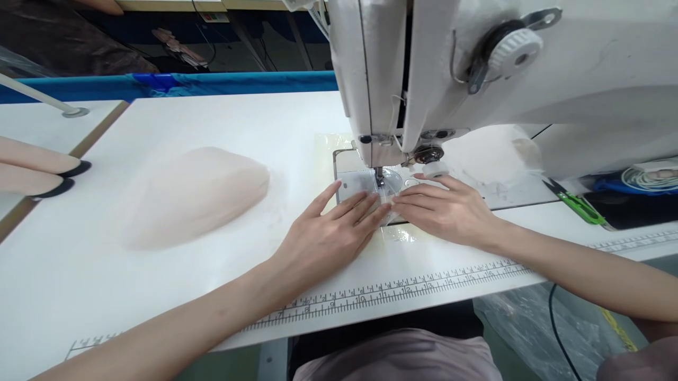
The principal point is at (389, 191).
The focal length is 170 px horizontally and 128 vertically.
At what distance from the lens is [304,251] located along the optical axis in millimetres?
157

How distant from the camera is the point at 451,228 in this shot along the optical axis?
163 millimetres

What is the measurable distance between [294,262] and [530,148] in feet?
1.297

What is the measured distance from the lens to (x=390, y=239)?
0.220 m

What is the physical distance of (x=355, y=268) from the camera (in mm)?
200

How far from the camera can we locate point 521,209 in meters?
0.257

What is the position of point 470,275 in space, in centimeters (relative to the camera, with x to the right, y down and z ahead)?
(9.7, 13.4, 20.2)

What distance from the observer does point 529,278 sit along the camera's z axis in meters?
0.204

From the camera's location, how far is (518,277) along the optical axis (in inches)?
8.00

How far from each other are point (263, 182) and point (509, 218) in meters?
0.367

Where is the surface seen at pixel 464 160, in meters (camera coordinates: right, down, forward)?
(0.127, -0.069, 0.286)

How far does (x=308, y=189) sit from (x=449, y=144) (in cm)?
25.4

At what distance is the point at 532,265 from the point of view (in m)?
0.184

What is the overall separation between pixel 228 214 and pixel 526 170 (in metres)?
0.451

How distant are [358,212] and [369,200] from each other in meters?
0.033

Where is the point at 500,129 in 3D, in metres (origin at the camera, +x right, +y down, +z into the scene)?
(0.212, -0.155, 0.320)

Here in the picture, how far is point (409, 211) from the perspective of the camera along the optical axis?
190mm

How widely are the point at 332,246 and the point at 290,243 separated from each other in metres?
0.042
